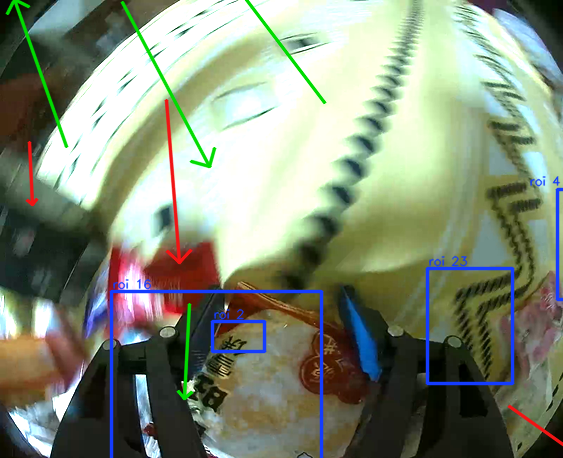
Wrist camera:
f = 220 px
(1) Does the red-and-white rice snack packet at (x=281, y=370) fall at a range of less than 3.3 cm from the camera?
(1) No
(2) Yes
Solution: 1
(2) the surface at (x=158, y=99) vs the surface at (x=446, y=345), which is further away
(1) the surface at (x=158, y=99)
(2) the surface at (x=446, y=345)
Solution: 1
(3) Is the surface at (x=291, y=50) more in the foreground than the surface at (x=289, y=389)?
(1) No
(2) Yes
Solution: 1
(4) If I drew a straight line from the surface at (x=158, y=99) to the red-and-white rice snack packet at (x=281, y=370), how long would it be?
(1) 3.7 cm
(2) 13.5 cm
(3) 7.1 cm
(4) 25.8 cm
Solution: 4
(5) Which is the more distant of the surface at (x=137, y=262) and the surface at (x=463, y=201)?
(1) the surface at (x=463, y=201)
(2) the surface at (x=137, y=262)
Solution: 2
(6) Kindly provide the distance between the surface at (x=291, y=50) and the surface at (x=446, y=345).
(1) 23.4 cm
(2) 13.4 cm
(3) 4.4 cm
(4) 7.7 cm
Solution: 1
